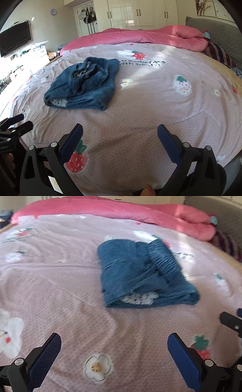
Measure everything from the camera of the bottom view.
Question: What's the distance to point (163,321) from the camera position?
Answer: Approx. 18.6 centimeters.

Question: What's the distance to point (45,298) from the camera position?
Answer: Approx. 18.5 centimeters.

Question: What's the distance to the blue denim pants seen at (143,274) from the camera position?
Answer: Approx. 17.5 centimeters.

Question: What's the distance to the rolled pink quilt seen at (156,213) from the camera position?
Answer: Approx. 70.9 centimeters.

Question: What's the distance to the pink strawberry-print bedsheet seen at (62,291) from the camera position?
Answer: Approx. 20.3 centimeters.

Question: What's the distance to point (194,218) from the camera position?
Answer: Approx. 91.7 centimeters.

